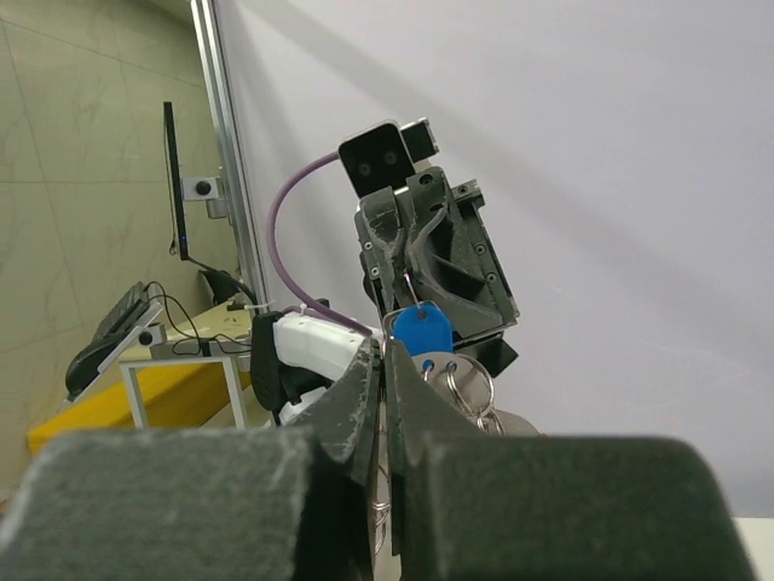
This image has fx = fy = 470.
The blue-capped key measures 2.2 centimetres across.
